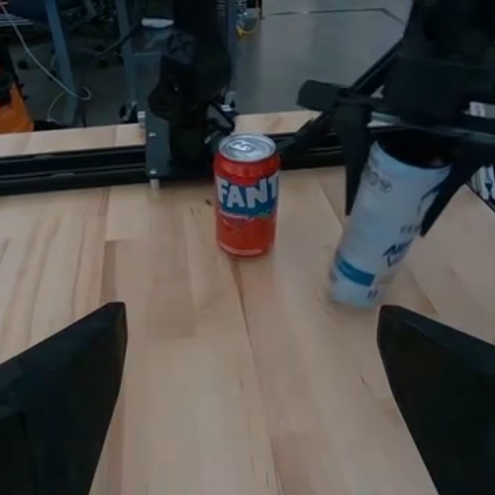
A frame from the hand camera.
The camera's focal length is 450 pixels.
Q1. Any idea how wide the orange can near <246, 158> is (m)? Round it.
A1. I'd put it at 0.06 m.

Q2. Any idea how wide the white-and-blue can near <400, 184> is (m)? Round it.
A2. I'd put it at 0.06 m.

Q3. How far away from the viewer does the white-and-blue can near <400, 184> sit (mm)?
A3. About 326 mm from the camera.

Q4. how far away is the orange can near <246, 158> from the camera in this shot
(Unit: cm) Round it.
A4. That's 41 cm.

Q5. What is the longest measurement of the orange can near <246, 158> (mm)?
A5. close to 126 mm

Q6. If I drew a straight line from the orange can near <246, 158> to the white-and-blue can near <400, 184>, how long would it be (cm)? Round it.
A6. It's about 14 cm.

